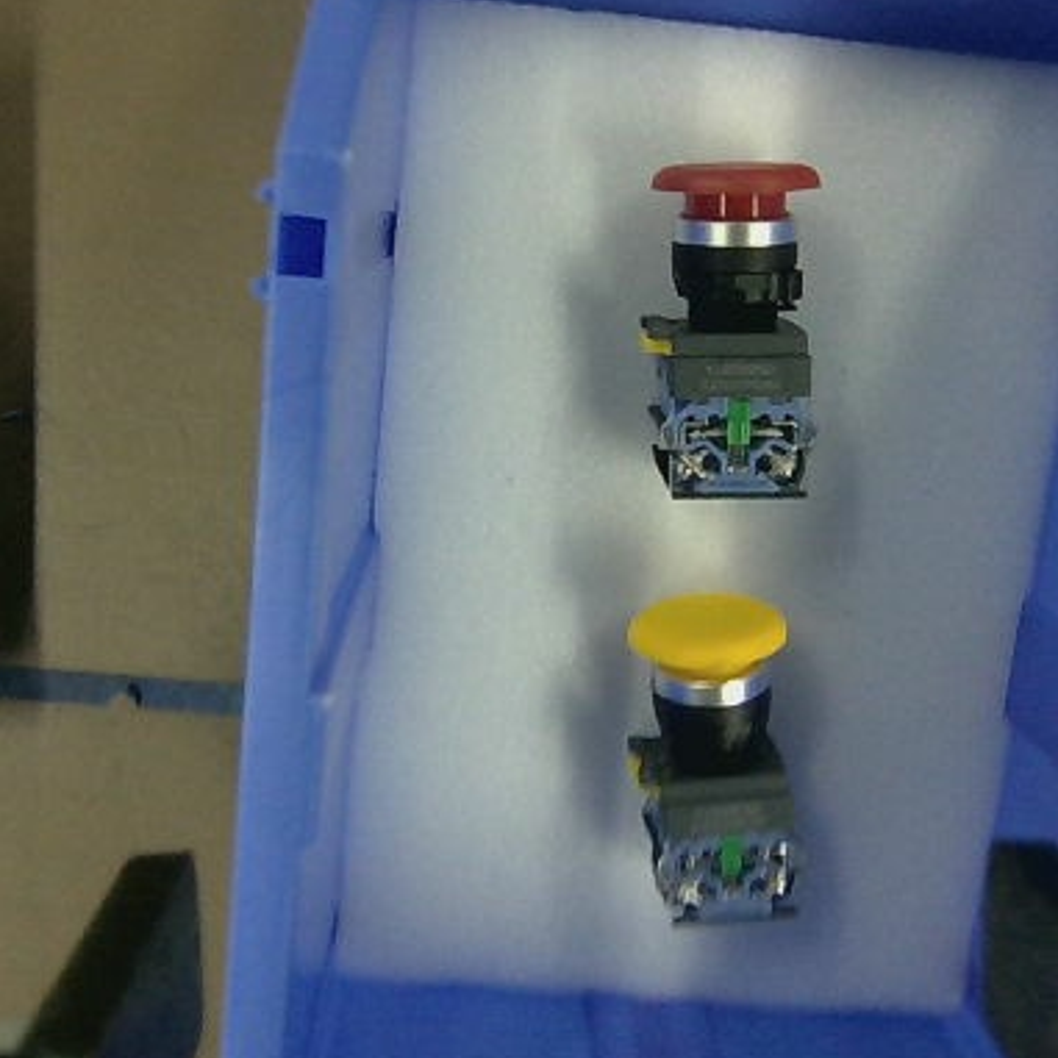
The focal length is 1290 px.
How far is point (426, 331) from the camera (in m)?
0.327
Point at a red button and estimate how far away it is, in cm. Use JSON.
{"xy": [726, 190], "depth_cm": 28.9}
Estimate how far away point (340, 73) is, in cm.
22.5
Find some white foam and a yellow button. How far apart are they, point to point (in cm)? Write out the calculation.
White foam: at (529, 523), depth ≈ 33.6 cm
Yellow button: at (715, 634), depth ≈ 31.5 cm
Offset in the image plane ≈ 5.1 cm
Depth offset = 33.6 − 31.5 = 2.1 cm
Distance = √(offset in the image plane² + depth offset²) = √(5.1² + 2.1²) = 5.5 cm
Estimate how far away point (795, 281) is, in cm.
29.7
